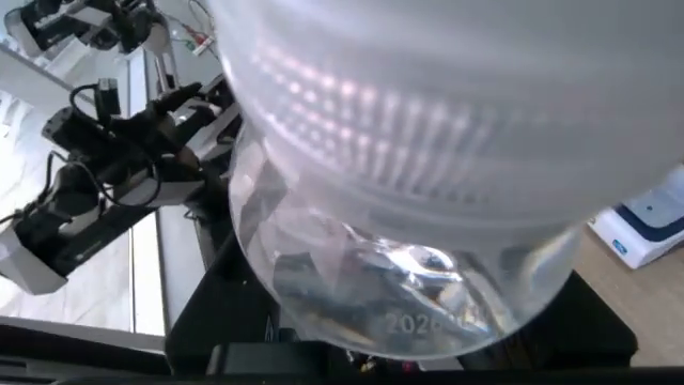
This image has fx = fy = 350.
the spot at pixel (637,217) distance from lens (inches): 14.7
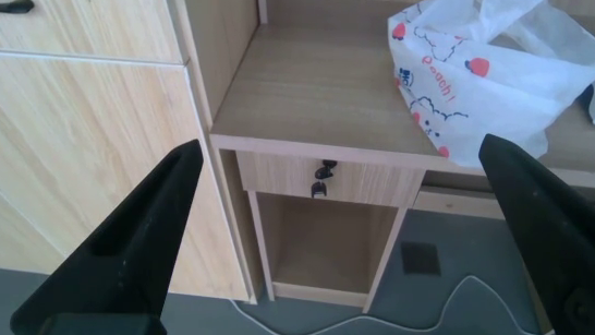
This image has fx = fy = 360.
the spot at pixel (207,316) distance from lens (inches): 39.4
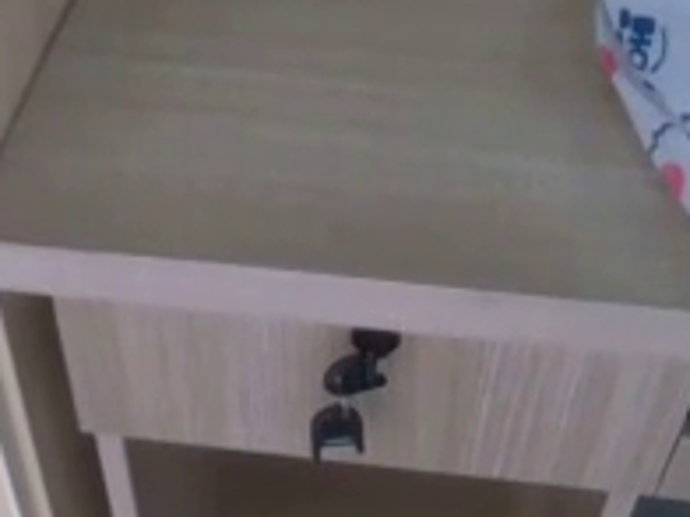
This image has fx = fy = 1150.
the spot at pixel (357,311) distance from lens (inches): 18.4
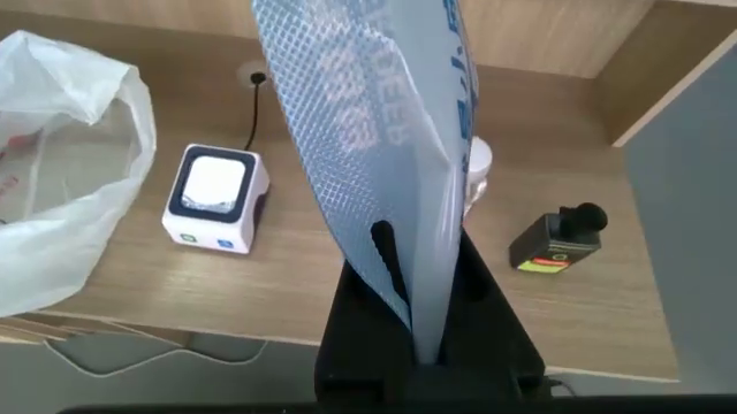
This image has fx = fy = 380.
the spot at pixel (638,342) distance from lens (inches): 18.5
